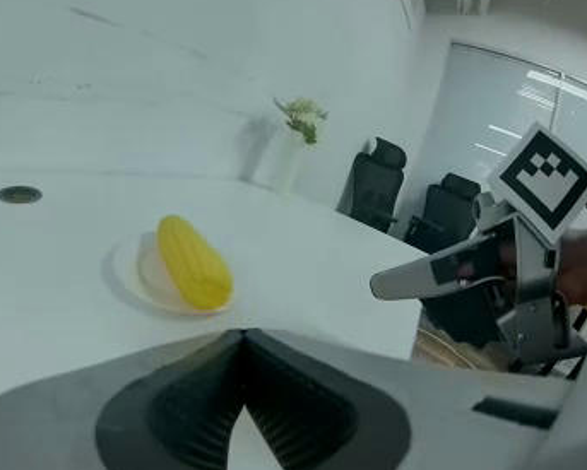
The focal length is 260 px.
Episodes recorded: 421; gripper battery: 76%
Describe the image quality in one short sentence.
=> The image is somewhat soft and hazy, with a cool greenish tint.
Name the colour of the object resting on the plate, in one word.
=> Yellow
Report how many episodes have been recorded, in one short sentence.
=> 421 episodes have been recorded.
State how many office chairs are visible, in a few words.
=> Two office chairs.
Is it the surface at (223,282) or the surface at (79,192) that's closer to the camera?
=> the surface at (223,282)
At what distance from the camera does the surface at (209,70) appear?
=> 551 millimetres
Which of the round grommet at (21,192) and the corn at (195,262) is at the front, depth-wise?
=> the corn
